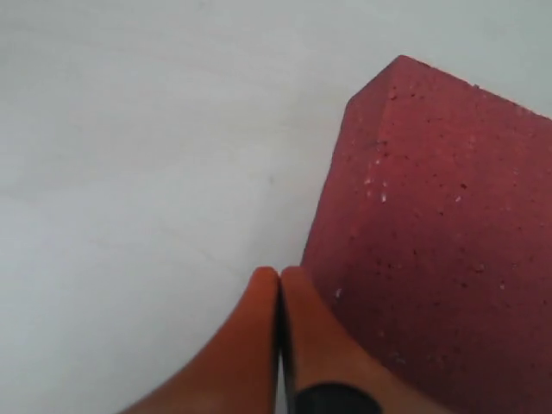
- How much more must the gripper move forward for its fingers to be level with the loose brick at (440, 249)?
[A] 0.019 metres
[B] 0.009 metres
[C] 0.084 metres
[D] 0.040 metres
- [A]
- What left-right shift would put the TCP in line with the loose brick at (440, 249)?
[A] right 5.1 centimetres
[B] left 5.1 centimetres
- [A]
